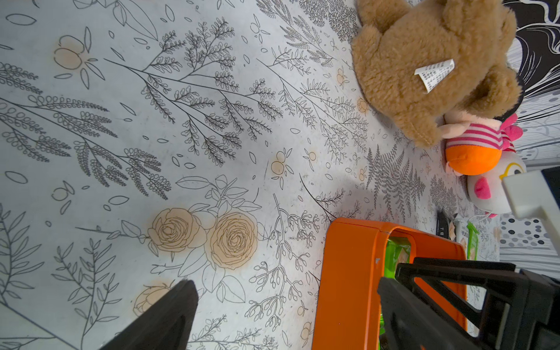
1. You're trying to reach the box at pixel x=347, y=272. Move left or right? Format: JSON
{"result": "right"}
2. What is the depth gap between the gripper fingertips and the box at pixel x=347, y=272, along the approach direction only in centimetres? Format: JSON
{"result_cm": 5.3}
